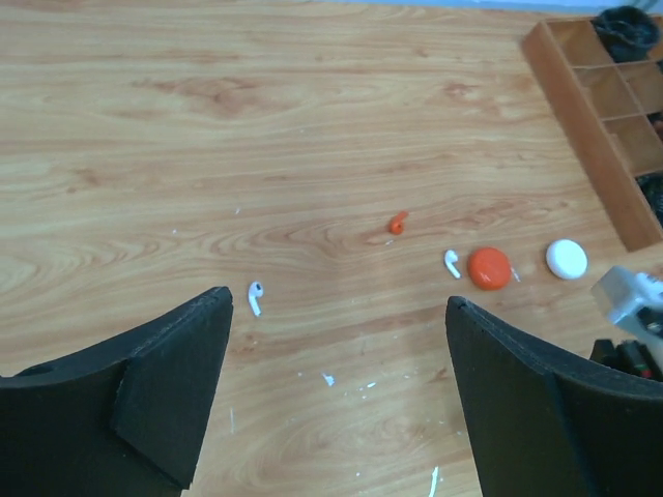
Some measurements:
- How far away does the spot at pixel (101, 214) sit from the point where this was shot (centimeters)?
- The spot at pixel (101, 214) sits 38.3 cm from the camera.
- Please compare the spot at pixel (392, 380) and the spot at pixel (536, 207) and say which is nearer to the camera.
- The spot at pixel (392, 380) and the spot at pixel (536, 207) differ in depth, and the closer of them is the spot at pixel (392, 380).
- Which is closer to where the photo was taken from, the spot at pixel (407, 297) or the spot at pixel (531, 240)?
- Depth-wise, of the spot at pixel (407, 297) and the spot at pixel (531, 240), the nearer is the spot at pixel (407, 297).
- Say how far the spot at pixel (367, 177) is from the spot at pixel (531, 240). (in centimeters)
- A string stretched from the spot at pixel (367, 177) to the spot at pixel (531, 240) would measure 21.9 cm.
